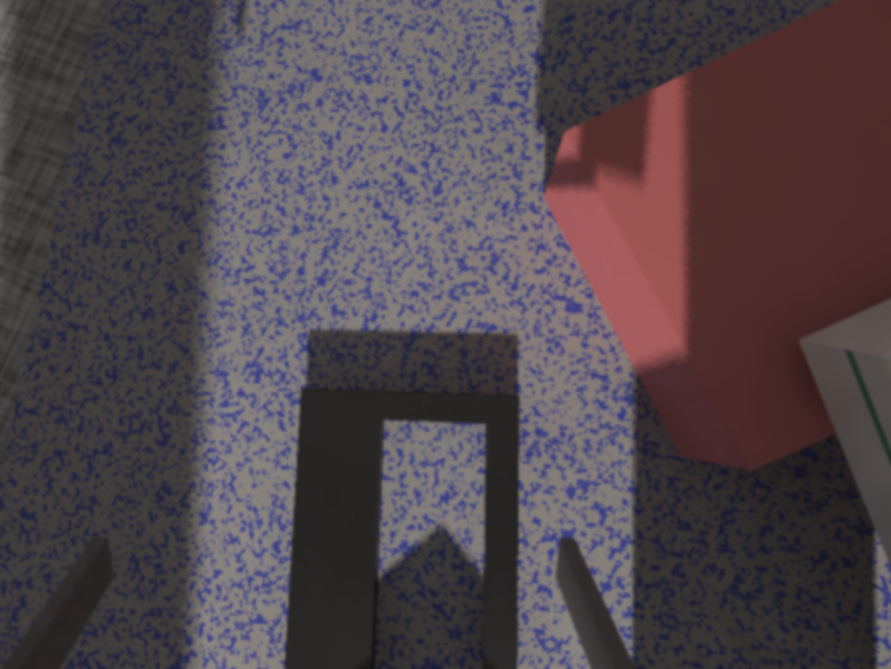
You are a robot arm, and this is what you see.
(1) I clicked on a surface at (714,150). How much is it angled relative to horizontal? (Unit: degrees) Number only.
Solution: 0
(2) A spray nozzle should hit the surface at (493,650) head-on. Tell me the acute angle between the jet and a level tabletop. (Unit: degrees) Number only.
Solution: 90
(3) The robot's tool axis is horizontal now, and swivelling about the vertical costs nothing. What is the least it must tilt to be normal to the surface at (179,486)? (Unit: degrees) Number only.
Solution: 90
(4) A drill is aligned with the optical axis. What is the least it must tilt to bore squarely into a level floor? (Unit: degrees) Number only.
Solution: 8
